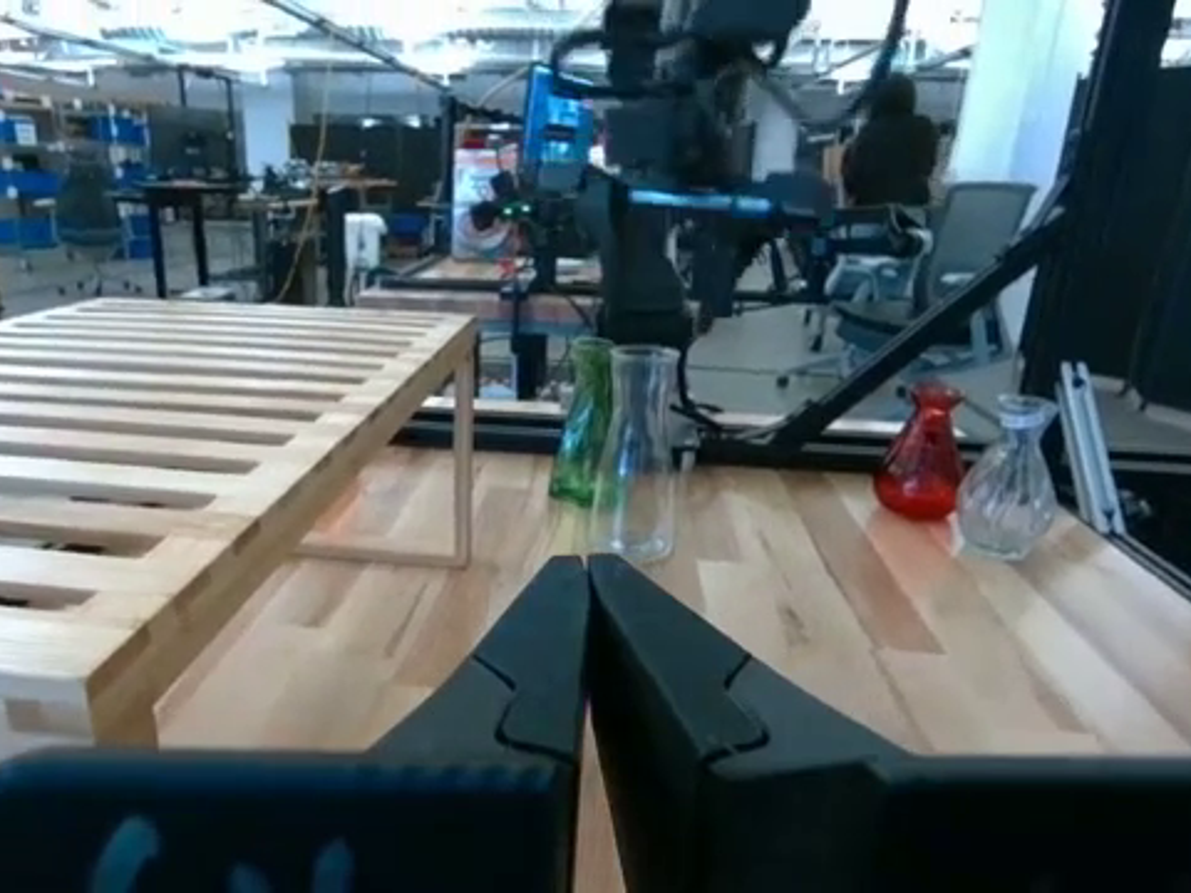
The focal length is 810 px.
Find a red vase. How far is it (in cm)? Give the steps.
Location: (919, 475)
Edge pixels: (906, 514), (957, 392)
Apparent span = √((957 − 906)² + (514 − 392)²) = 132 px
Physical span ≈ 10.4 cm
Depth = focal length × physical span ÷ apparent span = 810 × 10.4 ÷ 132 = 63.8 cm
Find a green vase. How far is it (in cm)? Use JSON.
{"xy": [581, 442], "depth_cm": 66.5}
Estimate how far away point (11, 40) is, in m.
4.384
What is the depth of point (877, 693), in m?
0.418
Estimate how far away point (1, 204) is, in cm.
440.2
